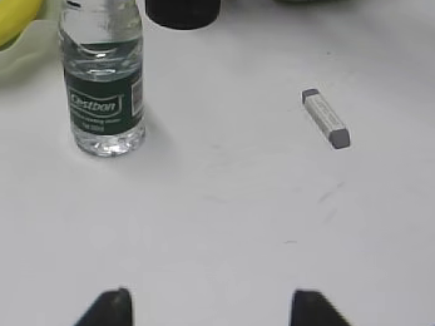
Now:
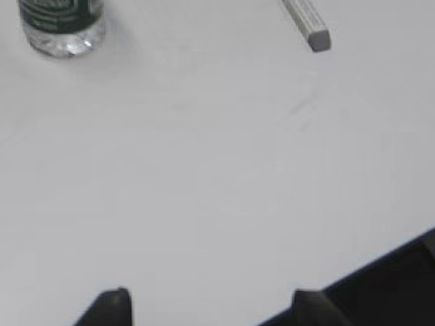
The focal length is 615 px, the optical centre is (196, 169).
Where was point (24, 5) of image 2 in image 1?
[75, 110]
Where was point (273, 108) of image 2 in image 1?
[300, 199]
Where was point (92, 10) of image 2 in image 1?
[134, 113]
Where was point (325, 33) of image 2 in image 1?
[344, 131]
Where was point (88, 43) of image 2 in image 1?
[129, 144]
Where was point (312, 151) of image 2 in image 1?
[339, 237]
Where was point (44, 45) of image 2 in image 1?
[91, 146]
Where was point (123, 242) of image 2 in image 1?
[162, 323]
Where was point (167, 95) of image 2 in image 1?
[201, 188]
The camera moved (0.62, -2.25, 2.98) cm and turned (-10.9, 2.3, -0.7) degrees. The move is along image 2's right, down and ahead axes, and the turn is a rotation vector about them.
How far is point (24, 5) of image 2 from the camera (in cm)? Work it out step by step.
In image 1: (75, 110)
Lens distortion: small
Without the rotation = (75, 110) rotated by (10.9, -2.3, 0.7) degrees = (45, -15)
Shift in x = 45 − 24 = 21 px
Pixels from centre = 45 − 196 = -151 px
Depth = (focal length × move right − pixels from centre × move ahead) ÷ shift = (615 × 0.62 − (-151) × 2.98) ÷ 21 = (381.3 − (-449.98)) ÷ 21 = 831.28 ÷ 21 = 39.6 cm
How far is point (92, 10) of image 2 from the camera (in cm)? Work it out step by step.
In image 1: (134, 113)
Lens distortion: small
Without the rotation = (134, 113) rotated by (10.9, -2.3, 0.7) degrees = (108, -10)
Shift in y = -10 − 10 = -20 px
Pixels from centre = -10 − 169 = -179 px
Depth = (focal length × move down − pixels from centre × move ahead) ÷ shift = (615 × (-2.25) − (-179) × 2.98) ÷ (-20) = (-1383.75 − (-533.42)) ÷ (-20) = -850.33 ÷ (-20) = 42.5 cm
